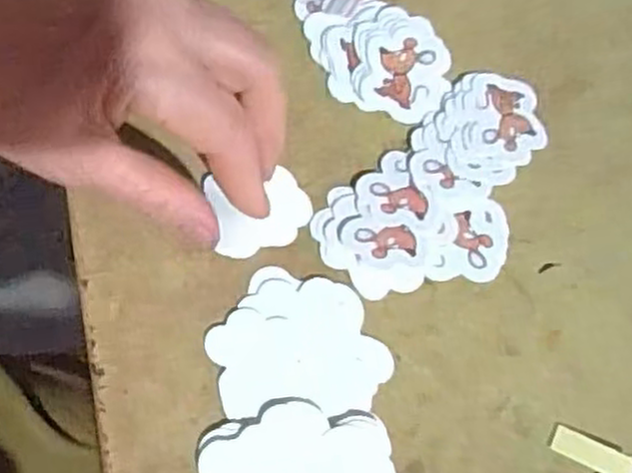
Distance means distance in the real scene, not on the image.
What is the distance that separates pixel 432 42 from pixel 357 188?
7.6 cm

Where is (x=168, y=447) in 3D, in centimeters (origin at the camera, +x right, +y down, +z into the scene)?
(-5.4, 7.7, 26.3)

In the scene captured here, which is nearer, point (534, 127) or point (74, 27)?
point (74, 27)

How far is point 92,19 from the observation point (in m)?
0.23

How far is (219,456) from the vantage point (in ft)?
0.86

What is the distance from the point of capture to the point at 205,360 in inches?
10.89

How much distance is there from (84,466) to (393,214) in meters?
0.20

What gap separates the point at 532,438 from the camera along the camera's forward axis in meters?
0.29

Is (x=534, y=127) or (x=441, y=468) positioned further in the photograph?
(x=534, y=127)

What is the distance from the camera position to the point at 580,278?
31.8 centimetres

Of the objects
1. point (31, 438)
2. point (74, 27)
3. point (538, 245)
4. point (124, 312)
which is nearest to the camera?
point (74, 27)

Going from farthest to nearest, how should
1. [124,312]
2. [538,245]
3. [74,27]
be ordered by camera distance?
[538,245] > [124,312] > [74,27]

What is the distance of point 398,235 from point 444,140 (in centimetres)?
4.9

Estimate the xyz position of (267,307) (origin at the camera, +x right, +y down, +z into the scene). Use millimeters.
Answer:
(-19, 28, 286)

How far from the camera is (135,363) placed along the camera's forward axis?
0.27m

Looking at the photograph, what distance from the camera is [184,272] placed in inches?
11.27

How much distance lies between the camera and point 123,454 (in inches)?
10.23

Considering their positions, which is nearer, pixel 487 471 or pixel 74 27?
pixel 74 27

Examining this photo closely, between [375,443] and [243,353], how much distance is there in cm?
5.8

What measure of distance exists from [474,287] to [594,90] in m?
0.11

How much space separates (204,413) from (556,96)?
0.20m

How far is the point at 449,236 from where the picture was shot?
1.012ft

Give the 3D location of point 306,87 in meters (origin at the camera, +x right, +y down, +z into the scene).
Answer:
(-0.005, -0.063, 0.324)
